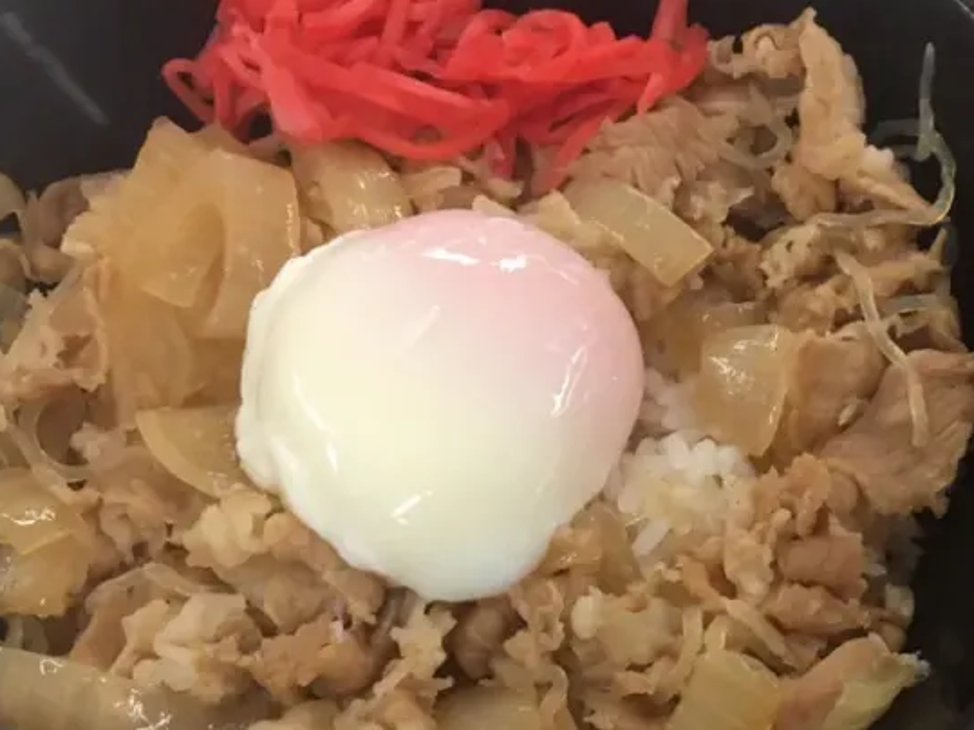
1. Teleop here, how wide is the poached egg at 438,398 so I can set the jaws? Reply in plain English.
The poached egg at 438,398 is approximately 52 mm in width.
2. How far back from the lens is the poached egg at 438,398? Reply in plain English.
From the viewpoint of this photo, the poached egg at 438,398 is 289 mm away.
